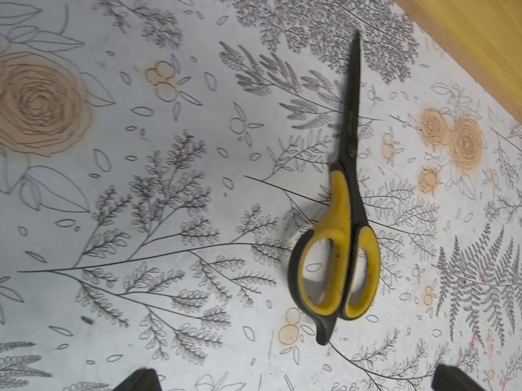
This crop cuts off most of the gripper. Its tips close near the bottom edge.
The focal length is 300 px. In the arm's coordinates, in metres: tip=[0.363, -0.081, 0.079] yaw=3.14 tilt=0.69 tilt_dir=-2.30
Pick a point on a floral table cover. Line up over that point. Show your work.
Floral table cover: at (102, 102)
Where the gripper would land: (228, 319)
Offset right in the picture ≈ -0.056 m
Offset up in the picture ≈ 0.097 m
Picture right, in the arm's axes = (cos(yaw), sin(yaw)) = (cos(3.14), sin(3.14)) = (-1.000, 0.002)
Picture up, in the arm's axes = (-sin(yaw), cos(yaw)) = (-0.002, -1.000)
Move = offset right × picture right + offset up × picture up = -0.056 × (-1.000, 0.002) + 0.097 × (-0.002, -1.000) = (0.056, -0.097) m
New position = tip + move = (0.363, -0.081) + (0.056, -0.097) = (0.419, -0.178) m
Length of the move = √(0.056² + (-0.097)²) = 0.112 m
Lined up to begin with (within 0.02 m)? 0.112 ≥ 0.02, so no
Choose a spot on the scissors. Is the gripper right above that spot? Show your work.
Scissors: at (342, 226)
Where the gripper would land: (228, 319)
Offset right in the picture ≈ 0.063 m
Offset up in the picture ≈ 0.045 m
Picture right, in the arm's axes = (cos(yaw), sin(yaw)) = (cos(3.14), sin(3.14)) = (-1.000, 0.002)
Picture up, in the arm's axes = (-sin(yaw), cos(yaw)) = (-0.002, -1.000)
Move = offset right × picture right + offset up × picture up = 0.063 × (-1.000, 0.002) + 0.045 × (-0.002, -1.000) = (-0.063, -0.045) m
New position = tip + move = (0.363, -0.081) + (-0.063, -0.045) = (0.300, -0.126) m
Length of the move = √((-0.063)² + (-0.045)²) = 0.077 m
Lined up (within 0.02 m)? 0.077 ≥ 0.02, so no
